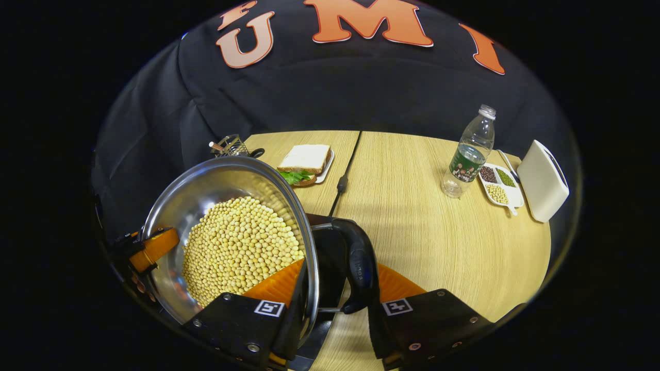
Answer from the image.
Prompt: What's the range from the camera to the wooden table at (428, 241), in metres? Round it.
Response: 0.23 m.

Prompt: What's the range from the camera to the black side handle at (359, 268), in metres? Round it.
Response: 0.10 m.

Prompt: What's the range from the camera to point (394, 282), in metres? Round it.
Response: 0.09 m.

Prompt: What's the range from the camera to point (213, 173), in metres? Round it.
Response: 0.17 m.

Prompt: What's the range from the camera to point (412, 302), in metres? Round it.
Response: 0.06 m.

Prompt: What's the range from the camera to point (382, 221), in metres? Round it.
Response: 0.28 m.

